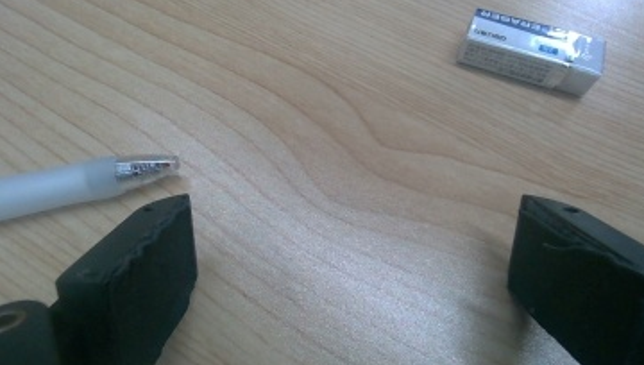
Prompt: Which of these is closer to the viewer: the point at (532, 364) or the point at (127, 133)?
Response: The point at (532, 364), it seems.

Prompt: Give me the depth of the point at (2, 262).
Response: About 10.2 cm.

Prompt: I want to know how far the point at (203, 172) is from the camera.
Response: The point at (203, 172) sits about 11.7 cm away.

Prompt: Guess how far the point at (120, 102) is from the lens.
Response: Maybe 13.0 cm.

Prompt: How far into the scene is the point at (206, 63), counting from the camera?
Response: Its depth is about 13.9 cm.

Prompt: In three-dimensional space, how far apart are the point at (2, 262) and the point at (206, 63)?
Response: About 8.6 cm, straight-line.

